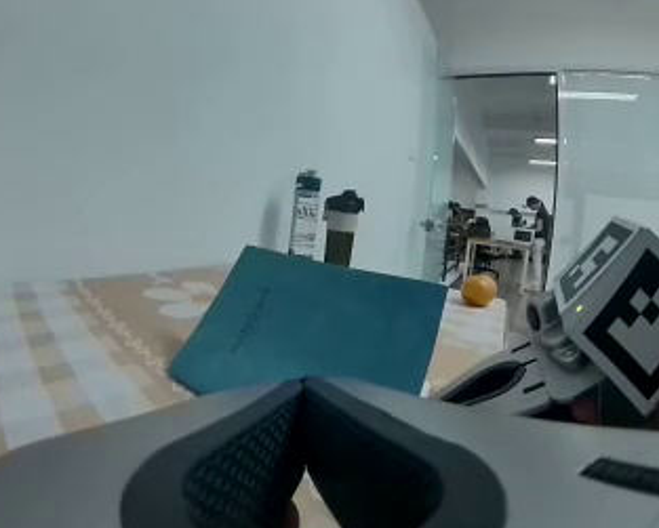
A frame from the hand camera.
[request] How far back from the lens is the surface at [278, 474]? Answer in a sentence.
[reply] The distance from the camera to the surface at [278, 474] is 9.2 cm.
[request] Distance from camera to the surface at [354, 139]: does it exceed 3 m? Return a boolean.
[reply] False
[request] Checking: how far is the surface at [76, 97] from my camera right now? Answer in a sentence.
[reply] The surface at [76, 97] sits 38.8 cm from the camera.
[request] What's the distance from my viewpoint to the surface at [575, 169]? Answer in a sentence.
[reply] In camera coordinates, the surface at [575, 169] has a depth of 218.2 cm.
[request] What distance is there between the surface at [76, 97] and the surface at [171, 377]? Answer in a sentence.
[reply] A straight line from the surface at [76, 97] to the surface at [171, 377] would be 47.9 cm long.
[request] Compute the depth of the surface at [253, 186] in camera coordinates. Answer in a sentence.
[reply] The estimated depth of the surface at [253, 186] from the camera is 79.5 cm.
